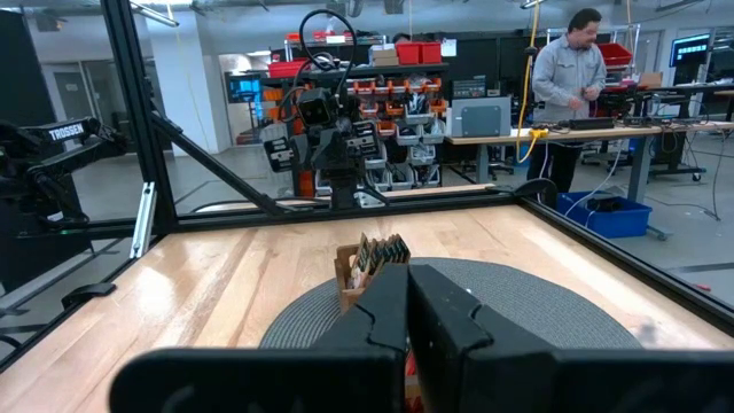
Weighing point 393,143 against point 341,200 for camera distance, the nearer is point 341,200.
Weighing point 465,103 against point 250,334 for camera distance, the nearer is point 250,334.
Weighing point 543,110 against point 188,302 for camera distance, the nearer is point 188,302.
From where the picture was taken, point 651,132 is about 7.4 feet away.
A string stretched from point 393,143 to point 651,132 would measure 5.2 feet.
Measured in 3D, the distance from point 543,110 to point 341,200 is 6.8 feet.
